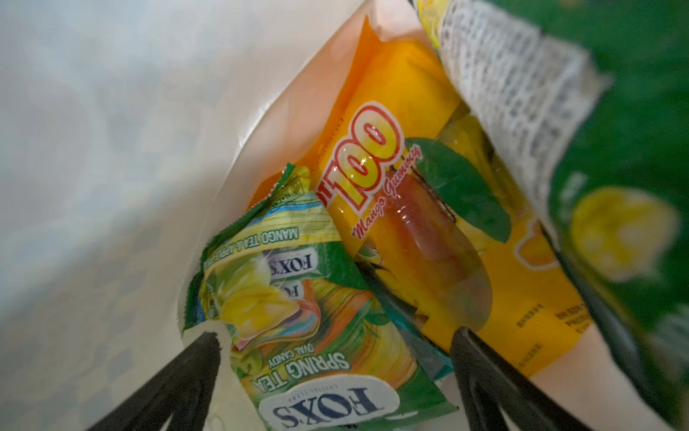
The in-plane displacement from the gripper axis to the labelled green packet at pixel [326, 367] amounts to 0.2 in left and 1.9 in down.
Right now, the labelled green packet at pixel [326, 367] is 2.1 in from the gripper tips.
